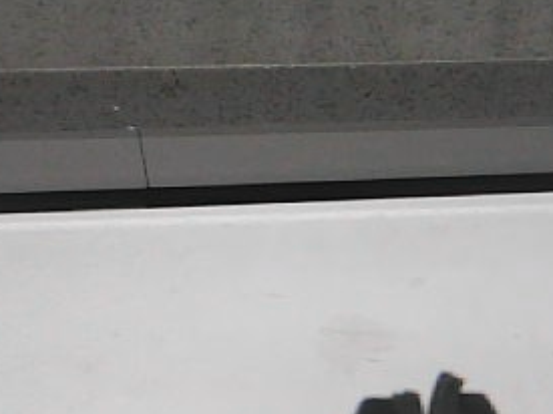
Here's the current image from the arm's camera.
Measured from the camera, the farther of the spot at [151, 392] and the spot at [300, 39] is the spot at [300, 39].
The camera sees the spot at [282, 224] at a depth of 60.1 cm.
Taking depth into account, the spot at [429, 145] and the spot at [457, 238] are 6.2 cm apart.
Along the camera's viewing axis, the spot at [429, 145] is 60.0 cm out.
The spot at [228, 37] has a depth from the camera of 59.5 cm.
